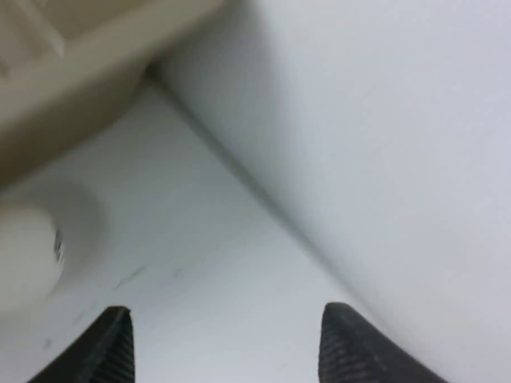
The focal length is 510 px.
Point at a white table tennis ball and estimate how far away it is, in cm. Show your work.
Position in the image: (7, 247)
Edges: (6, 203), (6, 311)
Span in pixels = 311 − 203 = 108 px
Actual span ≈ 4.4 cm
Distance from the camera = focal length × actual span ÷ span in pixels = 510 × 4.4 ÷ 108 = 20.8 cm
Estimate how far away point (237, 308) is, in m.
0.24
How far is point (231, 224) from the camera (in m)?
0.27
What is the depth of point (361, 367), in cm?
9.0
